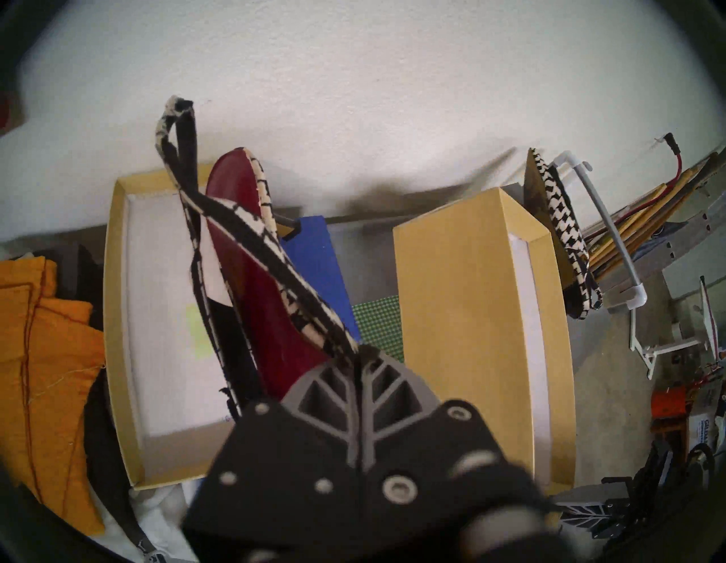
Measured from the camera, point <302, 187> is 37 centimetres away.
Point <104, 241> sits 31 centimetres from the camera.
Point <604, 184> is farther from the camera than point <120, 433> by 58 centimetres.
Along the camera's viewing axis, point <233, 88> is 21 centimetres out.
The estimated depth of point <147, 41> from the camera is 14 centimetres.
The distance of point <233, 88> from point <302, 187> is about 16 centimetres.
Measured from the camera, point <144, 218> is 25 centimetres away.
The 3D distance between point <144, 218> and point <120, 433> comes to 20 centimetres.
